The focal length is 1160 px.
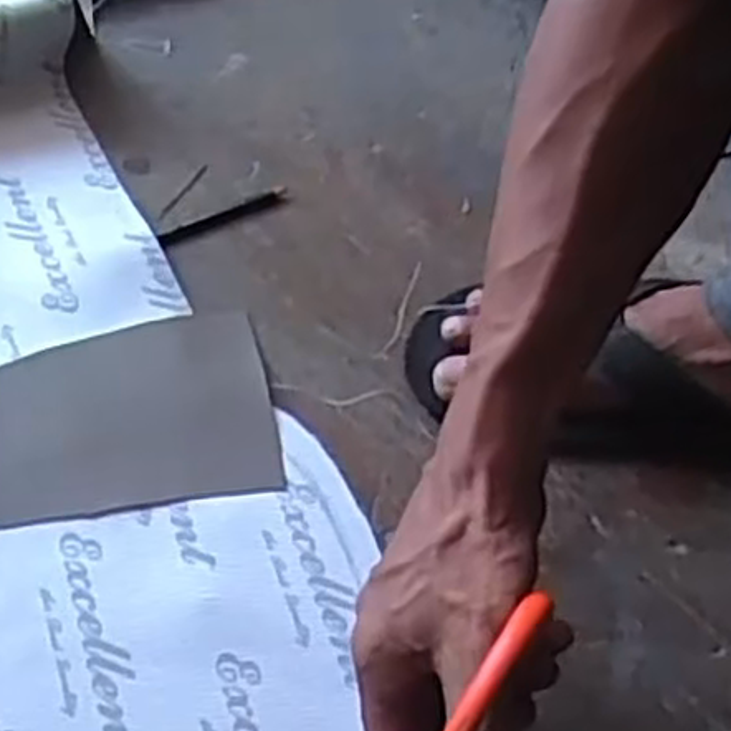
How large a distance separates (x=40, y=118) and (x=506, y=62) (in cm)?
32.6

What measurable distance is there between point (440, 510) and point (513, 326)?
7.4cm

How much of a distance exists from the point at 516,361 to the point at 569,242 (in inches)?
1.87

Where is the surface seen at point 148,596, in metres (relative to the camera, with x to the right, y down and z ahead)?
(-0.103, 0.109, 0.545)

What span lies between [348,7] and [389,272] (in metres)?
0.248

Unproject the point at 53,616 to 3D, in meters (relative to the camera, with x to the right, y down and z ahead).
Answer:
(-0.145, 0.116, 0.533)

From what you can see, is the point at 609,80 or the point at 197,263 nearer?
the point at 609,80

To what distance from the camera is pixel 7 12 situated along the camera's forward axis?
677 millimetres

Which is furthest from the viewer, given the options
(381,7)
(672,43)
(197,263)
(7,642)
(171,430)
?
(381,7)

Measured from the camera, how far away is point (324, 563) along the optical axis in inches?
22.18

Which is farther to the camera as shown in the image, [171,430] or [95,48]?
[95,48]

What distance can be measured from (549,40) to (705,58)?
0.054m

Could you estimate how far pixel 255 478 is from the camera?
0.586 metres

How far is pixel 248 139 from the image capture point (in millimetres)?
734

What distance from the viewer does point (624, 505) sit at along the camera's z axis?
60.8 centimetres

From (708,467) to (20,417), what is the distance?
0.359m

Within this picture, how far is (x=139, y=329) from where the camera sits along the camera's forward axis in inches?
24.95

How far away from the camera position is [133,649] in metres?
0.529

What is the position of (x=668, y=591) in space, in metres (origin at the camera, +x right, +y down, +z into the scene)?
(0.147, 0.110, 0.583)

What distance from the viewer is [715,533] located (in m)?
0.606

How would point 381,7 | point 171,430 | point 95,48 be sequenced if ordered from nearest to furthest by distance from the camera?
point 171,430 < point 95,48 < point 381,7

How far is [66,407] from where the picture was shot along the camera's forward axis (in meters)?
0.595

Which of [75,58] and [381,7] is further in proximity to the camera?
[381,7]
